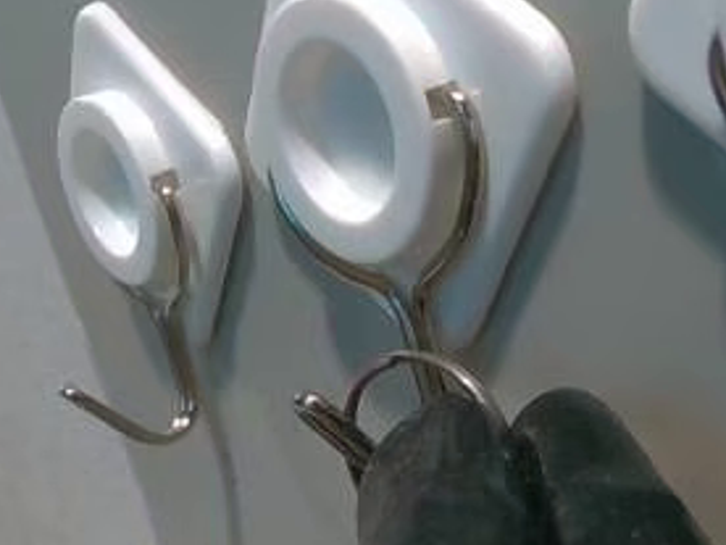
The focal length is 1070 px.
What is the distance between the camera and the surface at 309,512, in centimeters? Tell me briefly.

The camera sees the surface at 309,512 at a depth of 15.7 centimeters.

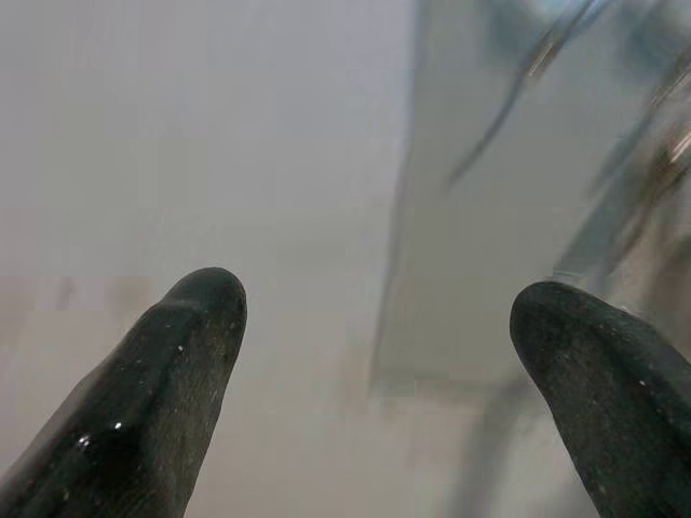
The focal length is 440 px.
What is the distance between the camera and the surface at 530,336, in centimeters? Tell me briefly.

The camera sees the surface at 530,336 at a depth of 9.5 centimeters.

